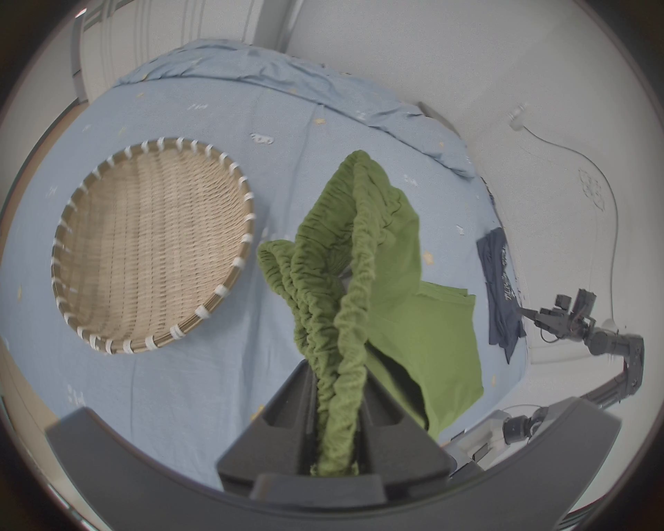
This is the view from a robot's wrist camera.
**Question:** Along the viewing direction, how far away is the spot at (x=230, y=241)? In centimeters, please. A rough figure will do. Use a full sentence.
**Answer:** From where the picture was taken, the spot at (x=230, y=241) is about 21 centimeters away.

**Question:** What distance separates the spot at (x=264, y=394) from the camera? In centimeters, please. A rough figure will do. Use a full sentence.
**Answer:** Seen from the camera, the spot at (x=264, y=394) lies at a depth of 19 centimeters.

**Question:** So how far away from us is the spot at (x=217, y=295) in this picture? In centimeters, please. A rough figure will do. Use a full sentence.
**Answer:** Looking through the camera, the spot at (x=217, y=295) is about 15 centimeters away.

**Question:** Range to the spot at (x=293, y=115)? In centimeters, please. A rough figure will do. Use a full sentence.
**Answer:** The camera is separated from the spot at (x=293, y=115) by 38 centimeters.

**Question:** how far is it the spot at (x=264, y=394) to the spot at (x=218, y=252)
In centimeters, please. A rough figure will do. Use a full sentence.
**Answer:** As the crow flies, the spot at (x=264, y=394) to the spot at (x=218, y=252) is 19 centimeters.

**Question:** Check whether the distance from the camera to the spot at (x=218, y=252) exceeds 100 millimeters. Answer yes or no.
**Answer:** yes

